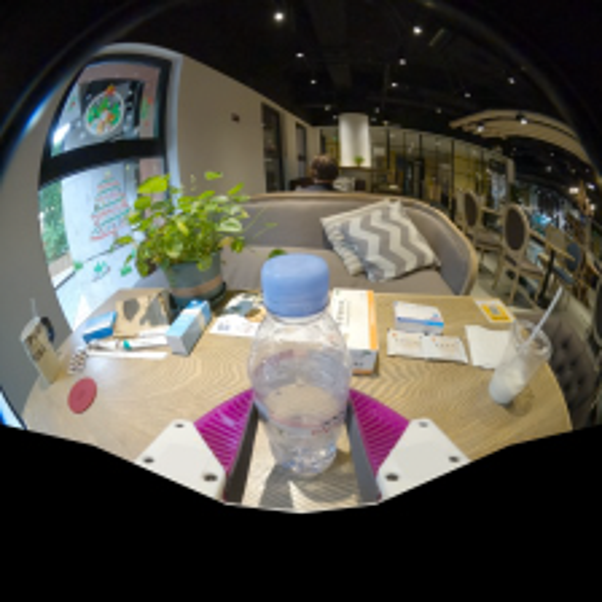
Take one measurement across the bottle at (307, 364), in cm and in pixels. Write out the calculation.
Real size: about 5.3 cm
Endpoints: (248, 364), (350, 364)
Size in the image = 350 - 248 = 102 px
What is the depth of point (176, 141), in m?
1.272
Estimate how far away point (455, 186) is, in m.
4.409
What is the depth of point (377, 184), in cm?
464.2
